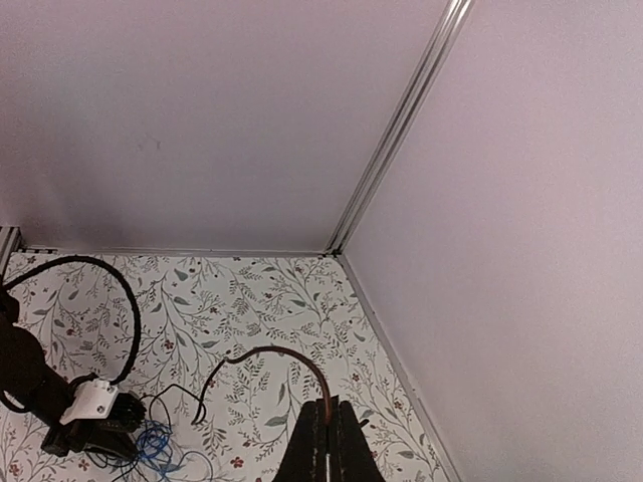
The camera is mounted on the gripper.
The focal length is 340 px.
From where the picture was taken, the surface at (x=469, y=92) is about 509 mm away.
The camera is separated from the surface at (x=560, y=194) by 378 mm.
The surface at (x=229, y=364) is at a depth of 500 mm.
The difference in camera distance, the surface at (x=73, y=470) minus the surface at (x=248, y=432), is -145 mm.
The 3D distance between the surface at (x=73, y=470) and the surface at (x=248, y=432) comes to 255 mm.
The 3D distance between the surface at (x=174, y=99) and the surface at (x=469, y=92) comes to 487 mm.
